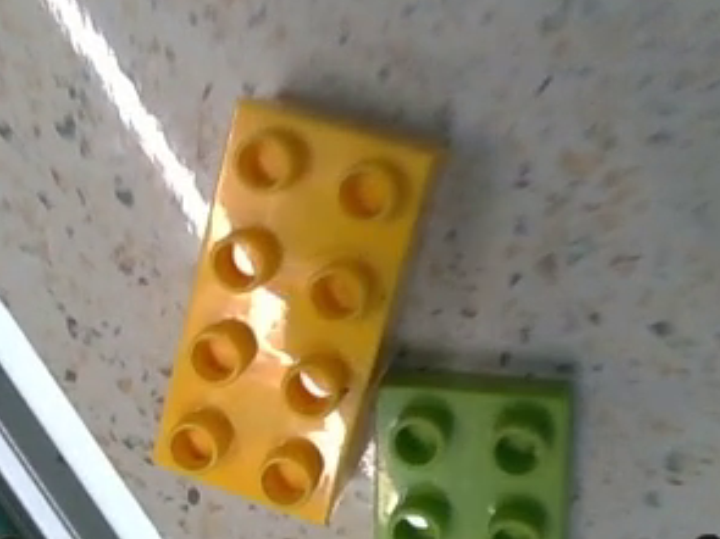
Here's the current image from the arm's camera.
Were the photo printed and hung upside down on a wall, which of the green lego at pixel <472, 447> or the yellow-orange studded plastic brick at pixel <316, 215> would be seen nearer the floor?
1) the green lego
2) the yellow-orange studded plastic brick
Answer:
2)
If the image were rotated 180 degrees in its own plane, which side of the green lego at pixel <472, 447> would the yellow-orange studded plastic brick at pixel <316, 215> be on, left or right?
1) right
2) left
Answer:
1)
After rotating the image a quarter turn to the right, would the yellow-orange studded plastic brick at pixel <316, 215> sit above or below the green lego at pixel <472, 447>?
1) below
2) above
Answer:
2)
